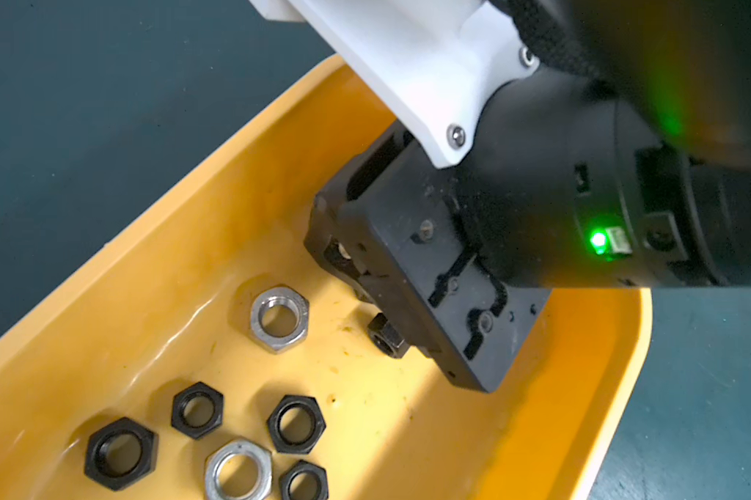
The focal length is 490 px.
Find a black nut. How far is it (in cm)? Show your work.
Position in the image: (122, 449)
Opposite edges: (89, 438), (152, 470)
Apparent size = √((152 - 89)² + (470 - 438)²) = 71 px
Physical size ≈ 2.4 cm
Distance from the camera = focal length × physical size / apparent size = 490 × 2.4 / 71 = 16.6 cm
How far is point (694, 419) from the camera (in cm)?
27.0
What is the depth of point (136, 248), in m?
0.147
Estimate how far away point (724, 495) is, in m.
0.262
